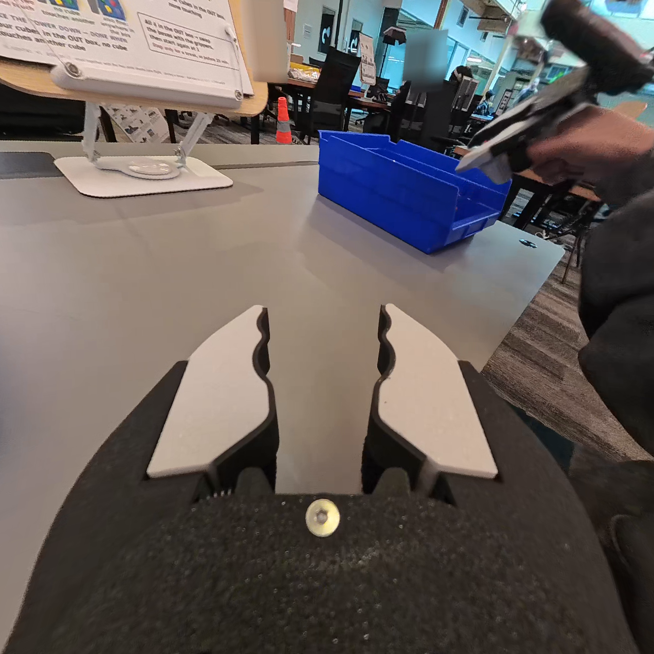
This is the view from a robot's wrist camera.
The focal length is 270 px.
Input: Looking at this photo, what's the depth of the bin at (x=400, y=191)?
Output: 41.3cm
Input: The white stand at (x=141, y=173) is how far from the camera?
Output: 43.3cm
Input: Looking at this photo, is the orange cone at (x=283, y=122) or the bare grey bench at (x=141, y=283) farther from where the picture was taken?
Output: the orange cone
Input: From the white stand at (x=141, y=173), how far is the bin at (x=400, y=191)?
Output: 40.4cm
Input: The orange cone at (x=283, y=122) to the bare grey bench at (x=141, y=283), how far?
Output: 194.8cm
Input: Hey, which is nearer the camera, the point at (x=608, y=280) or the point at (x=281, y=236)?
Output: the point at (x=608, y=280)
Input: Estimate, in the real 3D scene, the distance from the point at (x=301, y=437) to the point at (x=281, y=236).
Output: 29.0cm
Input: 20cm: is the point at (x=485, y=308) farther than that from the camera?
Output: yes
